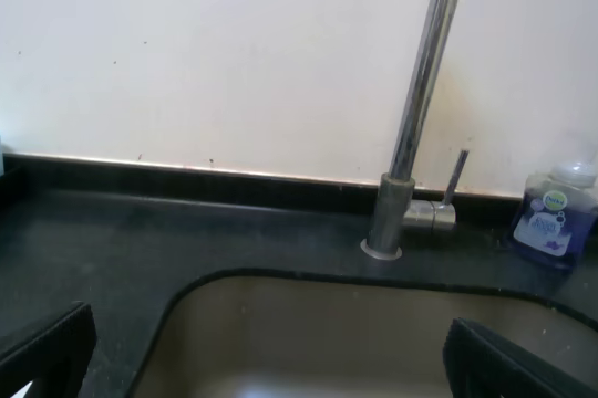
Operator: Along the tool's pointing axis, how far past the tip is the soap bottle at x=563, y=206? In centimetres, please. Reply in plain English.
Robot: Depth-wise, along the approach, the soap bottle at x=563, y=206 lies in front of the fingers by 28.5 centimetres.
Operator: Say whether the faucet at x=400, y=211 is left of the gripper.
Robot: no
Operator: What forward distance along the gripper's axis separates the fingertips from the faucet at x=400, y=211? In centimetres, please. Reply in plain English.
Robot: The approach depth from the fingertips to the faucet at x=400, y=211 is about 27.8 centimetres.
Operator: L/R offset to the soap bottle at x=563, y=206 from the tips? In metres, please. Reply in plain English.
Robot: I need to move sideways to line up with the soap bottle at x=563, y=206, and the move is 0.322 metres right.
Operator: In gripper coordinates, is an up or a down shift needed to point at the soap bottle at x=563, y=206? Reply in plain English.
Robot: In gripper coordinates, pointing straight at the soap bottle at x=563, y=206 requires the gripper to move down.
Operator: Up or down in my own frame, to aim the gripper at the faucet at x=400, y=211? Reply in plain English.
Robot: In the gripper's own frame, pointing straight at the faucet at x=400, y=211 requires the gripper to move down.
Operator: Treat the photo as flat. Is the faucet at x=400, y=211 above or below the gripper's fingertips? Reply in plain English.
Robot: In the photo, the faucet at x=400, y=211 is above the gripper's fingertips.
